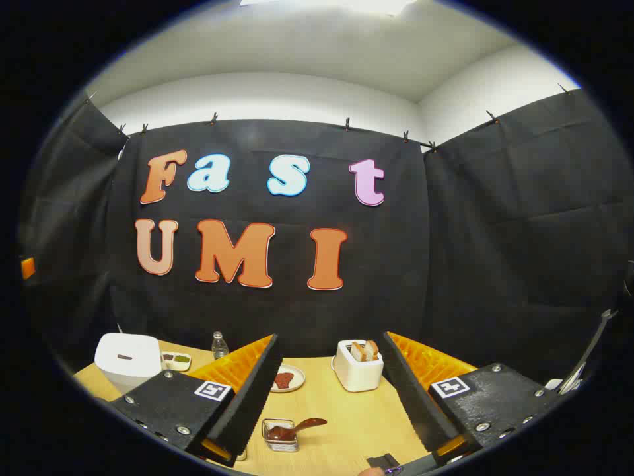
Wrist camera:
Find the depth of the white toaster seen at (x=358, y=367). Measure in cm. Looks like 49.8 cm.
How far is the spot at (x=263, y=109) from where the picture was taken (cm)? 116.6 cm, roughly.
How much distance separates the camera from the small dish seen at (x=175, y=361) (cm)? Somewhere near 55.6 cm.
